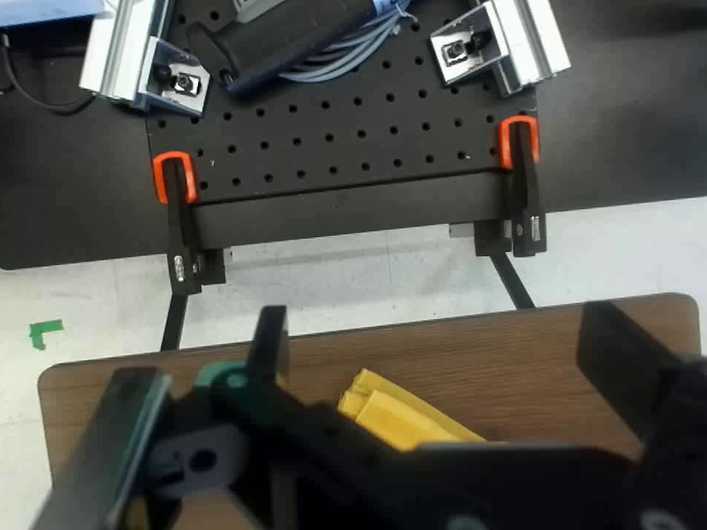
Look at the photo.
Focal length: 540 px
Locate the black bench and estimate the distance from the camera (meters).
column 624, row 140, 0.52 m

